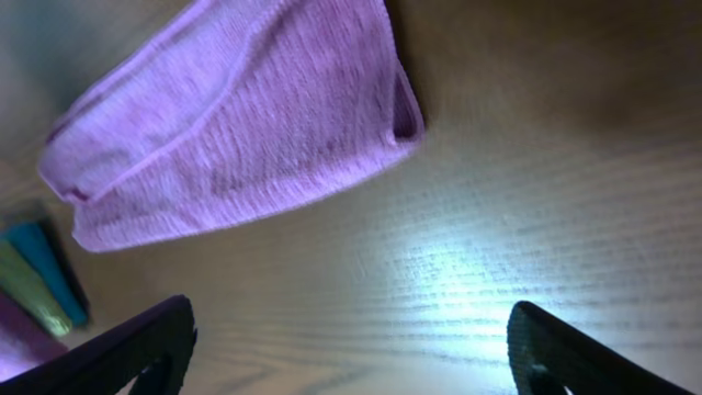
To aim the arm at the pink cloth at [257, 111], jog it 5 cm left and 3 cm up.
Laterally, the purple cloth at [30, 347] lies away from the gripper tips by 31 cm left.
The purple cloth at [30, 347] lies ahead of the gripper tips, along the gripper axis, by 18 cm.
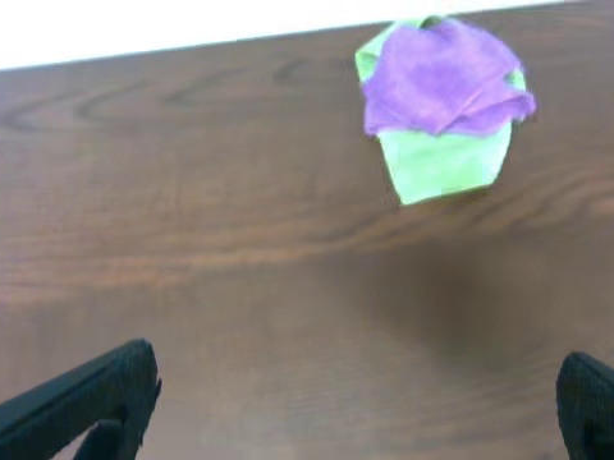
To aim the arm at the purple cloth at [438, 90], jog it 8 cm right and 2 cm up.
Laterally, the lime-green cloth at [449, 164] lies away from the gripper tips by 9 cm right.
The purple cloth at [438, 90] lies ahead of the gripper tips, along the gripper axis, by 37 cm.
